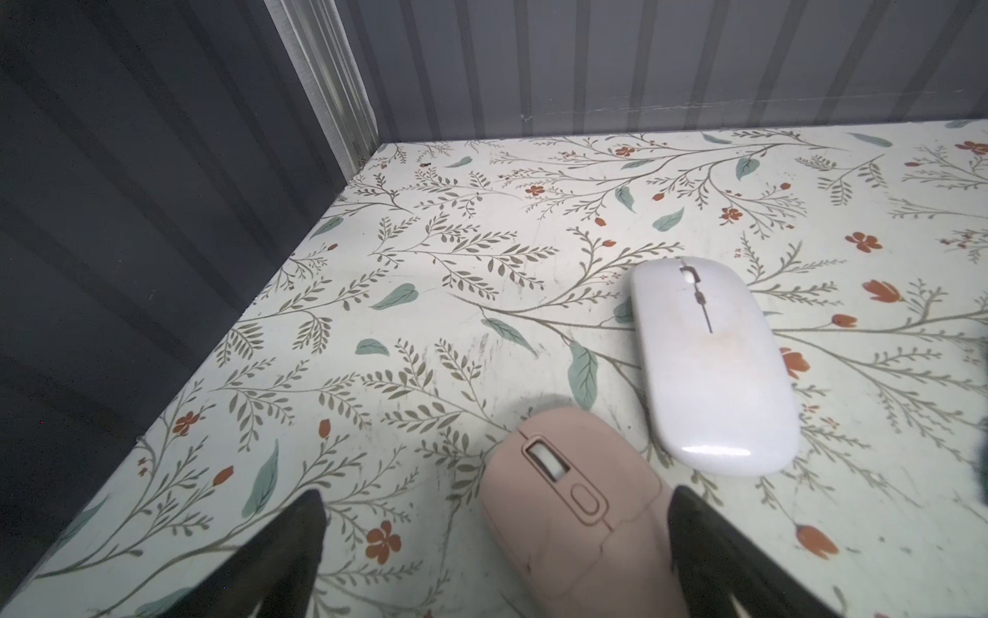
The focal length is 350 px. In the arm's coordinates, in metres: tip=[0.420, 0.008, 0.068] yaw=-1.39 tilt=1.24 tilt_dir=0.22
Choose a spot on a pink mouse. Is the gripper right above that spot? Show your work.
Pink mouse: at (577, 514)
Where the gripper would land: (505, 532)
Error right in the image ≈ 0.024 m
Error up in the image ≈ 0.003 m
Image right, in the arm's axes = (cos(yaw), sin(yaw)) = (cos(-1.39), sin(-1.39)) = (0.180, -0.984)
Image up, in the arm's axes = (-sin(yaw), cos(yaw)) = (0.984, 0.180)
Move = error right × image right + error up × image up = 0.024 × (0.180, -0.984) + 0.003 × (0.984, 0.180) = (0.007, -0.023) m
Goal = tip + move = (0.420, 0.008) + (0.007, -0.023) = (0.427, -0.015) m
Length of the move = √(0.007² + (-0.023)²) = 0.024 m
Lined up (within 0.02 m)? 0.024 ≥ 0.02, so no
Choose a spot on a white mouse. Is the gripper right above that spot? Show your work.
White mouse: at (710, 363)
Where the gripper would land: (505, 532)
Error right in the image ≈ 0.090 m
Error up in the image ≈ 0.057 m
Image right, in the arm's axes = (cos(yaw), sin(yaw)) = (cos(-1.39), sin(-1.39)) = (0.180, -0.984)
Image up, in the arm's axes = (-sin(yaw), cos(yaw)) = (0.984, 0.180)
Move = error right × image right + error up × image up = 0.090 × (0.180, -0.984) + 0.057 × (0.984, 0.180) = (0.072, -0.078) m
Goal = tip + move = (0.420, 0.008) + (0.072, -0.078) = (0.492, -0.070) m
Length of the move = √(0.072² + (-0.078)²) = 0.106 m
Lined up (within 0.02 m)? 0.106 ≥ 0.02, so no
